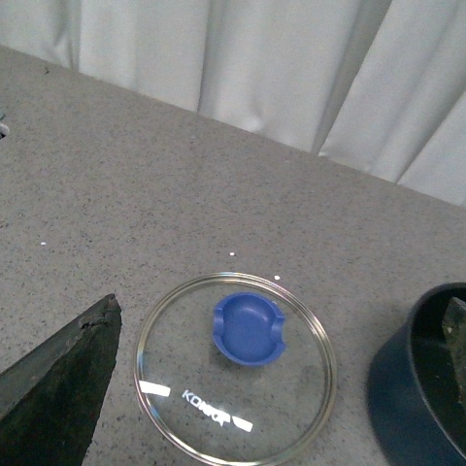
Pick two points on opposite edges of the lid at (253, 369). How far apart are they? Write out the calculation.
Physical size ≈ 16.6 cm
Opposite edges: (135, 369), (335, 369)
Apparent size = 335 - 135 = 200 px
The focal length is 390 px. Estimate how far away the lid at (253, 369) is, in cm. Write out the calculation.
Depth = focal length * physical size / apparent size = 390 * 16.6 / 200 = 32.4 cm
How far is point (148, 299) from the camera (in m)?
0.35
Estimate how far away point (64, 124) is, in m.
0.50
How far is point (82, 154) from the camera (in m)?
0.47
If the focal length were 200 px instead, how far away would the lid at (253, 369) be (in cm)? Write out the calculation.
Depth = focal length * physical size / apparent size = 200 * 16.6 / 200 = 16.6 cm
